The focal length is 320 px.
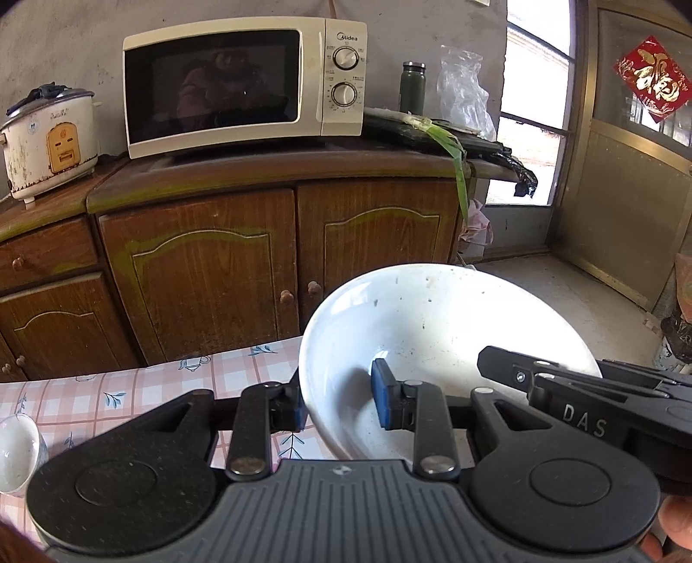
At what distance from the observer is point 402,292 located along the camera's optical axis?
0.600 feet

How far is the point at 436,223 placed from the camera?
69.0 centimetres

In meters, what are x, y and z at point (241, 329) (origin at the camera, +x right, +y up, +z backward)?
(-0.220, -0.072, -0.664)

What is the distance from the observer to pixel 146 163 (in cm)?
57.4

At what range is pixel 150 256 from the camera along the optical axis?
51.2 centimetres

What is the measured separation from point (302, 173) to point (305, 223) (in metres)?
0.098

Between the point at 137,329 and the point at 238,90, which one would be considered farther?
the point at 137,329

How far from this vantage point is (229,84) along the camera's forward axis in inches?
18.20

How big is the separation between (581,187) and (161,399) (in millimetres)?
2280

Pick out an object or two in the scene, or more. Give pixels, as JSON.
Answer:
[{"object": "smaller bowl", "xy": [17, 451]}]

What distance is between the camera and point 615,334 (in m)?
1.227

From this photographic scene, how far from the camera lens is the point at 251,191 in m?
0.522

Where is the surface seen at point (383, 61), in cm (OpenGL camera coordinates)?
(13.4, 78.0, -86.4)

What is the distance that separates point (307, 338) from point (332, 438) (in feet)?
0.150

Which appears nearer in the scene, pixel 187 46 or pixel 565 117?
pixel 187 46

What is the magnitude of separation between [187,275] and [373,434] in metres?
0.525

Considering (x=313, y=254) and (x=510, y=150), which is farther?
(x=510, y=150)

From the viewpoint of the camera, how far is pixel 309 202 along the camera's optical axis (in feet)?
1.868
